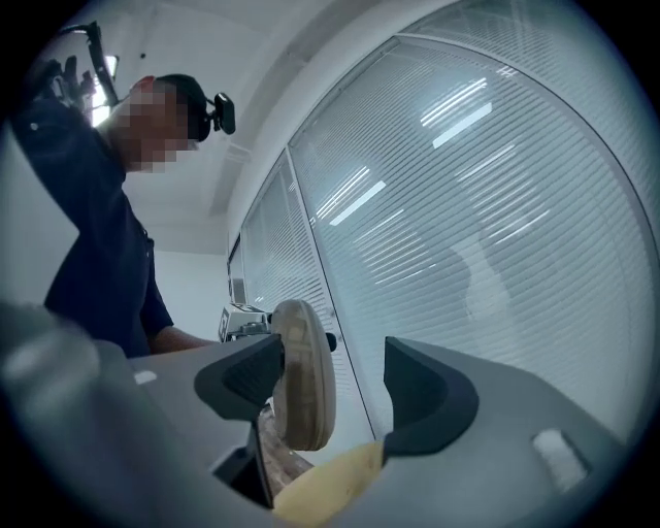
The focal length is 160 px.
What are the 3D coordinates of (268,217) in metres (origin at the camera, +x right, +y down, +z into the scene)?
(-0.512, -0.364, 1.198)

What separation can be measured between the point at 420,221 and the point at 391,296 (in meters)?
0.255

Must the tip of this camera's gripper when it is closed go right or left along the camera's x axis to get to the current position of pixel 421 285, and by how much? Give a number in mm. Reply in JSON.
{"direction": "right", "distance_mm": 274}

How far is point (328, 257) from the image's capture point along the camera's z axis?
27.06 inches

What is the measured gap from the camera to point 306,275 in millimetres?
795

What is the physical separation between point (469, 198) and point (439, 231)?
0.423 ft

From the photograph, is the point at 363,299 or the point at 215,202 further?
the point at 215,202

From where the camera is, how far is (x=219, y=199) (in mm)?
2358

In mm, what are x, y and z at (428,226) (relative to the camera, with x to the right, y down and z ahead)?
(289, -104, 410)

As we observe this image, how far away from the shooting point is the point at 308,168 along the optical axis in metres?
0.844

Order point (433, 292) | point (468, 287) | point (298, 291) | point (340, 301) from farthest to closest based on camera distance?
point (298, 291) → point (340, 301) → point (433, 292) → point (468, 287)

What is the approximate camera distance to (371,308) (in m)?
0.526

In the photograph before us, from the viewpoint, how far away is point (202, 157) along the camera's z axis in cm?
159.5

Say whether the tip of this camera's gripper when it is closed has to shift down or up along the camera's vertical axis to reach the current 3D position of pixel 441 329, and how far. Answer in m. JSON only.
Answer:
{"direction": "down", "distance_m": 0.140}

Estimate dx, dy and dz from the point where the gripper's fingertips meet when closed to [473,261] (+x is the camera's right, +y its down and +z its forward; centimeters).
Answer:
(38.0, -5.3, 21.4)

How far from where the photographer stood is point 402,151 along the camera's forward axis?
0.460 metres

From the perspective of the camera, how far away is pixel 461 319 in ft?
1.085

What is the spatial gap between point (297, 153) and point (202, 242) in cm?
234.0

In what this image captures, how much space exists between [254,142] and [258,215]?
1374 millimetres

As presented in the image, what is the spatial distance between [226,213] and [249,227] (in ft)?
5.554

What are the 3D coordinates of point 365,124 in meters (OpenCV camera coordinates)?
(0.160, -0.635, 0.571)

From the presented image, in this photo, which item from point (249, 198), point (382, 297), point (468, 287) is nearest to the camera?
point (468, 287)

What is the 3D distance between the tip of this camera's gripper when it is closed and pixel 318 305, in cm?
63.5

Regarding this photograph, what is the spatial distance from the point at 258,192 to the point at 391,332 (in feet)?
5.108

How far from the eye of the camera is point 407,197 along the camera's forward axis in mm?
455

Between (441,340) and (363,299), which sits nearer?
(441,340)
